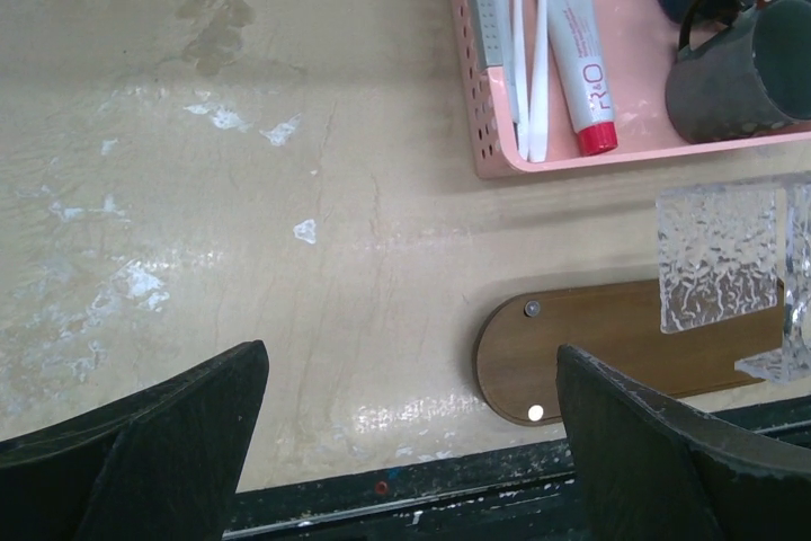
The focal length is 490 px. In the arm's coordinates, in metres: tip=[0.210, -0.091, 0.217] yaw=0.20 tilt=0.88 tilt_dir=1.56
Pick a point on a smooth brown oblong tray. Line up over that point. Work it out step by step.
Smooth brown oblong tray: pixel (602, 318)
Where the gripper would land: (347, 310)
Gap right in the image ≈ 0.195 m
Gap up in the image ≈ -0.005 m
Image right, in the arm's axes = (cos(yaw), sin(yaw)) = (cos(0.20), sin(0.20)) = (0.980, 0.199)
Image up, in the arm's axes = (-sin(yaw), cos(yaw)) = (-0.199, 0.980)
Move = gap right × image right + gap up × image up = 0.195 × (0.980, 0.199) + (-0.005) × (-0.199, 0.980) = (0.192, 0.034) m
Goal = tip + move = (0.210, -0.091) + (0.192, 0.034) = (0.402, -0.057) m
Distance to move = √(0.192² + 0.034²) = 0.195 m
Already lined up (within 0.02 m)? 0.195 ≥ 0.02, so no
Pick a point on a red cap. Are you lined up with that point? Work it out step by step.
Red cap: pixel (598, 135)
Where the gripper would land: (347, 310)
Gap right in the image ≈ 0.185 m
Gap up in the image ≈ 0.135 m
Image right, in the arm's axes = (cos(yaw), sin(yaw)) = (cos(0.20), sin(0.20)) = (0.980, 0.199)
Image up, in the arm's axes = (-sin(yaw), cos(yaw)) = (-0.199, 0.980)
Move = gap right × image right + gap up × image up = 0.185 × (0.980, 0.199) + 0.135 × (-0.199, 0.980) = (0.154, 0.169) m
Goal = tip + move = (0.210, -0.091) + (0.154, 0.169) = (0.364, 0.078) m
Distance to move = √(0.154² + 0.169²) = 0.229 m
Lined up (within 0.02 m)? 0.229 ≥ 0.02, so no
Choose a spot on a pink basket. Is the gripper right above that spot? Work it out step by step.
Pink basket: pixel (638, 33)
Where the gripper would land: (347, 310)
Gap right in the image ≈ 0.242 m
Gap up in the image ≈ 0.237 m
Image right, in the arm's axes = (cos(yaw), sin(yaw)) = (cos(0.20), sin(0.20)) = (0.980, 0.199)
Image up, in the arm's axes = (-sin(yaw), cos(yaw)) = (-0.199, 0.980)
Move = gap right × image right + gap up × image up = 0.242 × (0.980, 0.199) + 0.237 × (-0.199, 0.980) = (0.190, 0.280) m
Goal = tip + move = (0.210, -0.091) + (0.190, 0.280) = (0.400, 0.189) m
Distance to move = √(0.190² + 0.280²) = 0.338 m
Lined up (within 0.02 m)? 0.338 ≥ 0.02, so no
